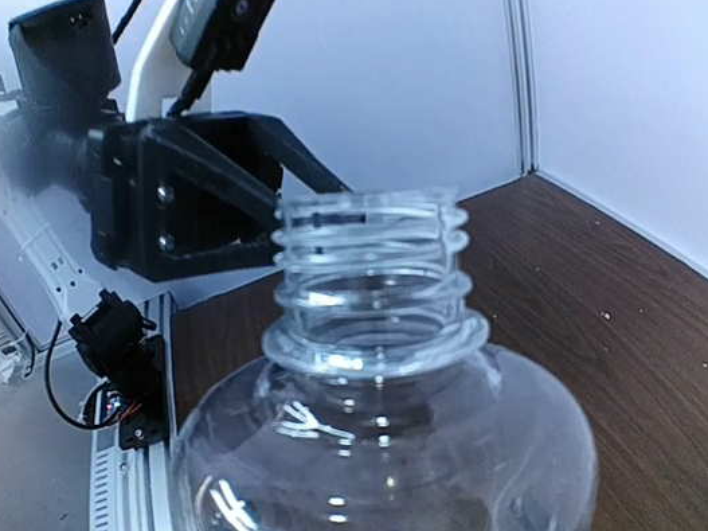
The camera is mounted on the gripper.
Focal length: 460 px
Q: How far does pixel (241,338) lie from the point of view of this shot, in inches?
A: 24.1
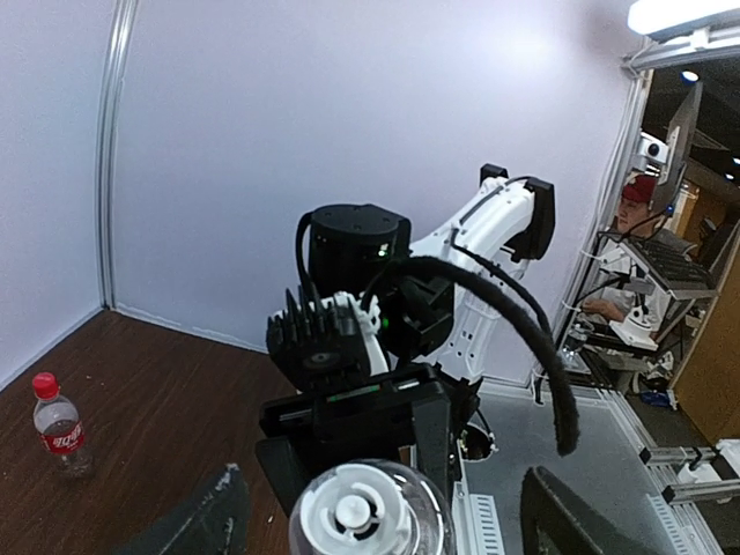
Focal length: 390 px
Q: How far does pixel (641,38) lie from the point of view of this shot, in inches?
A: 20.9
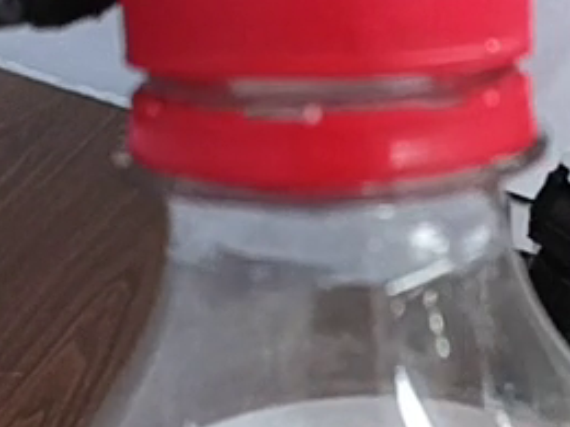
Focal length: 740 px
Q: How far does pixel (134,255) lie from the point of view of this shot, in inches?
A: 22.3
